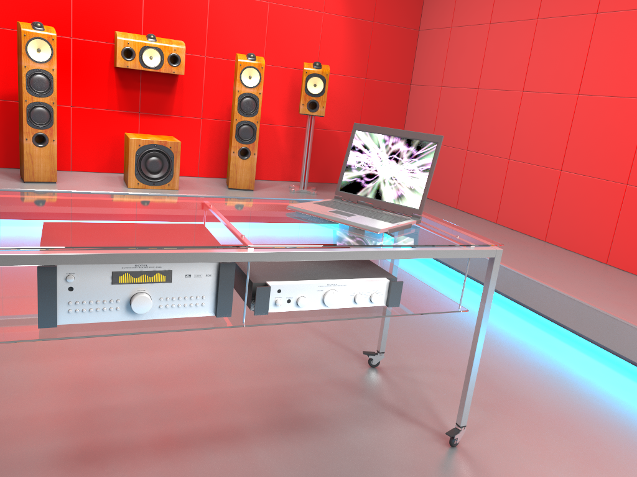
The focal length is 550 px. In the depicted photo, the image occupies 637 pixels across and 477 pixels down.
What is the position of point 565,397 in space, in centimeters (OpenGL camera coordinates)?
(99, -64, -222)

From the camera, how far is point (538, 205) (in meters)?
3.90

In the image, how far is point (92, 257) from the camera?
1.17m

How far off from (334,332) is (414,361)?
40 centimetres

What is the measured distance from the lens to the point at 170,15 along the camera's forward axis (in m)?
4.32

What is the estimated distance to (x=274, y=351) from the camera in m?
2.31

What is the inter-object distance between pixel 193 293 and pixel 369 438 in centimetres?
83

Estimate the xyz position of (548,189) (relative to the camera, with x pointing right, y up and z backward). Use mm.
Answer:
(1592, 338, -3820)

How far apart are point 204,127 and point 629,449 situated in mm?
3819

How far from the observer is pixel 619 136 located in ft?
10.9

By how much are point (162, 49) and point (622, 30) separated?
3.12 meters

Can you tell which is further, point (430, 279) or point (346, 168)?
point (430, 279)

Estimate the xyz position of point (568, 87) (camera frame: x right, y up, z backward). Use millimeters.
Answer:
(1661, 1008, -3669)

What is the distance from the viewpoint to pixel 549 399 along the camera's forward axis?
218 centimetres

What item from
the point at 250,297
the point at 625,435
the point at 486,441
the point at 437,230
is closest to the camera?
the point at 250,297

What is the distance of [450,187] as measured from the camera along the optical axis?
15.7 feet

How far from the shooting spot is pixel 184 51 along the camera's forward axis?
13.8ft

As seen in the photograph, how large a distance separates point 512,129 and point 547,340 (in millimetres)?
1922

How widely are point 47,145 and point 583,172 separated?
3.56 meters

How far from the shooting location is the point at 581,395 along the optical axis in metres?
2.25

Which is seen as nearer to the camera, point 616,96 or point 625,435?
point 625,435

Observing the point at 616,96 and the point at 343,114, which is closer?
the point at 616,96

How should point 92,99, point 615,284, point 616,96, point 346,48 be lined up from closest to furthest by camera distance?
1. point 615,284
2. point 616,96
3. point 92,99
4. point 346,48
